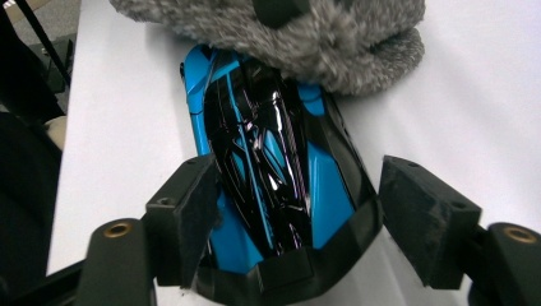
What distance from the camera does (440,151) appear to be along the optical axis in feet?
0.472

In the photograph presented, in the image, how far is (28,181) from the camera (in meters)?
0.219

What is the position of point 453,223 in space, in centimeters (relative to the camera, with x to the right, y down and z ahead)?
(4.2, 1.6, 6.3)

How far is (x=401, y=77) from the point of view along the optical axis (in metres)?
0.164

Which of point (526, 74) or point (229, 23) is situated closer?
point (229, 23)

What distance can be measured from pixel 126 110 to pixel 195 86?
2.47 inches

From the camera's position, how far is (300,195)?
10.2cm

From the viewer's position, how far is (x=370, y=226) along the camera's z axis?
89 millimetres

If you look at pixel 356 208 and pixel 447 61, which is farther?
pixel 447 61

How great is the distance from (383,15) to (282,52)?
6.0 cm

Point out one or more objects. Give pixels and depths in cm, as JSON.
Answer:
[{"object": "grey fuzzy cloth", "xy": [287, 24], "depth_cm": 10.3}]

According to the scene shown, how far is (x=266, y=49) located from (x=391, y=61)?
85mm

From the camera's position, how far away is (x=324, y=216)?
0.099 metres

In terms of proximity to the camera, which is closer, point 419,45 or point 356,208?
point 356,208

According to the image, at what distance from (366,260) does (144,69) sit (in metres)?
0.171

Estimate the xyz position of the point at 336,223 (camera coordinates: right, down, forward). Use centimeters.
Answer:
(2.4, 2.5, 9.9)

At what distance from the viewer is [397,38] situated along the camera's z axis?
16.4cm

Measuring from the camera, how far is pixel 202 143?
0.357 feet
